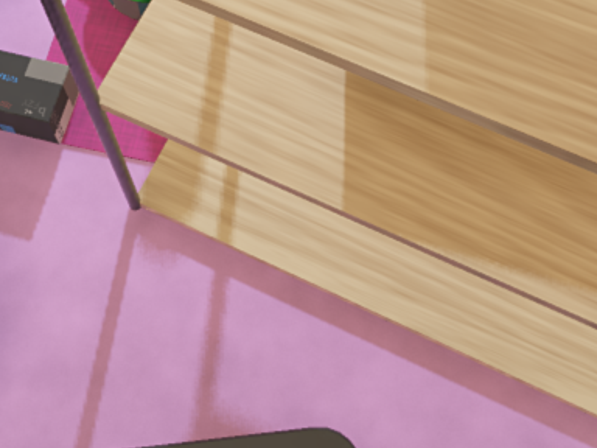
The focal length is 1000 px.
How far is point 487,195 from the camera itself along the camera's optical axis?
1.638ft

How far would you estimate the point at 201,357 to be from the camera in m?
0.63

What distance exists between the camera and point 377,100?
1.692ft

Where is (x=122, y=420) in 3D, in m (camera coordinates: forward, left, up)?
(0.621, 0.109, -0.121)

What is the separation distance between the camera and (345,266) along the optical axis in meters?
0.64

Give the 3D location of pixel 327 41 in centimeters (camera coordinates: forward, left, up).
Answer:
(35.7, -1.0, 6.5)

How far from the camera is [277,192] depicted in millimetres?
660

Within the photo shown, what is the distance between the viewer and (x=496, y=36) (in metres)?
0.36

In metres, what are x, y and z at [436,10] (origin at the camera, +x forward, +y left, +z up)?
(0.361, -0.050, 0.077)

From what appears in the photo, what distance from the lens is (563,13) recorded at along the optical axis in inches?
14.22

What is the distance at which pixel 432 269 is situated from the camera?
25.34 inches

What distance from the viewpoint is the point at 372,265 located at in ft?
2.11
